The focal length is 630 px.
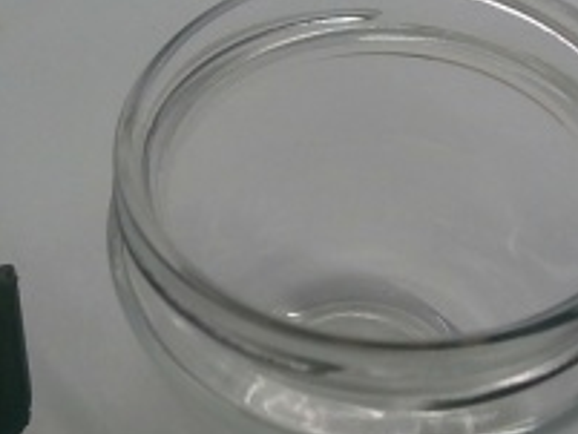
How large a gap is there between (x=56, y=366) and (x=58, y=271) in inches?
1.34

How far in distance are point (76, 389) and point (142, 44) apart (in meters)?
0.160

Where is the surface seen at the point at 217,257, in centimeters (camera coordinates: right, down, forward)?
(-2.3, 1.3, 19.7)

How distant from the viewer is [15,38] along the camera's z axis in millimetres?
281

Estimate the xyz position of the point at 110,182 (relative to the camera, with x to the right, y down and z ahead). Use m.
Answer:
(-0.064, -0.012, 0.225)

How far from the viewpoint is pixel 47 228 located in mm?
212

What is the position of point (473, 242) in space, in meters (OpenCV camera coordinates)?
(0.060, 0.009, 0.204)

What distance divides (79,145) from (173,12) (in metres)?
0.088

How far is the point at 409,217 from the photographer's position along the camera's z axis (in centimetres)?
20.9

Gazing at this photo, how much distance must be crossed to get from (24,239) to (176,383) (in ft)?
0.269

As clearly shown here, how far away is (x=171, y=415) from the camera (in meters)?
0.169

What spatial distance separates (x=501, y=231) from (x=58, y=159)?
0.160m

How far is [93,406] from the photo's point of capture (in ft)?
0.560

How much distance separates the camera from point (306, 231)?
0.205 meters

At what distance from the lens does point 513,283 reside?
7.72 inches

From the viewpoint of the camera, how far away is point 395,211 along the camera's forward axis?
210 millimetres

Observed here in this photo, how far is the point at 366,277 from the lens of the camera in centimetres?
19.8
